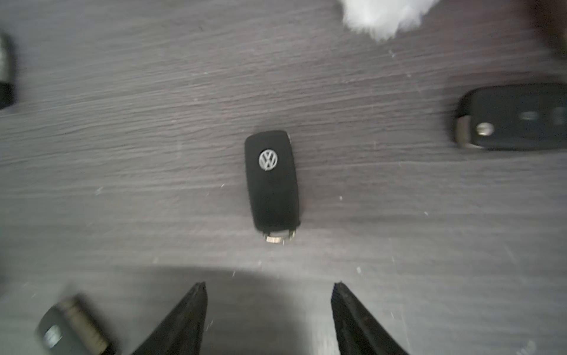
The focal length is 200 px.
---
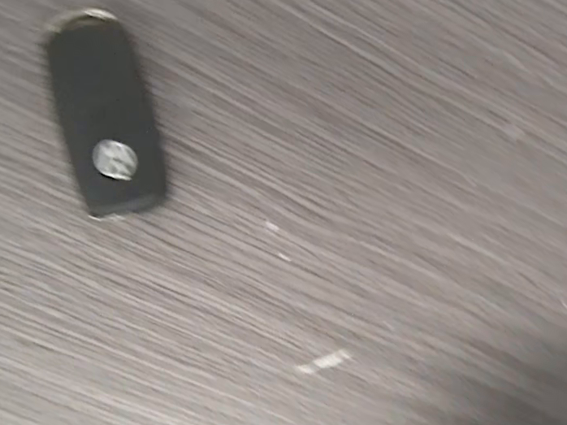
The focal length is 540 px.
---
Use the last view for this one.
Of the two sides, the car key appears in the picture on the left.
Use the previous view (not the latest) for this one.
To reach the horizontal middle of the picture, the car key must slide left.
